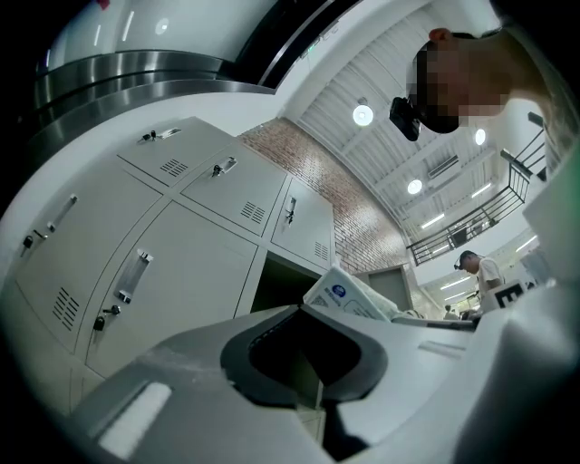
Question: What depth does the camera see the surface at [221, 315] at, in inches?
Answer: 9.4 in

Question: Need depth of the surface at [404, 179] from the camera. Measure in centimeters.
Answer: 363.0 cm

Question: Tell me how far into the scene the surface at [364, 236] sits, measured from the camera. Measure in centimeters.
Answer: 189.2 cm

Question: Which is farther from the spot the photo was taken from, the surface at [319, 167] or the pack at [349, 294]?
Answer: The surface at [319, 167]

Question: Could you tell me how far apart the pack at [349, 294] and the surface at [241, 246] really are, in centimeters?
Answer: 28.2 cm

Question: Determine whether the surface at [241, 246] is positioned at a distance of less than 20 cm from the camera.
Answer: Nope

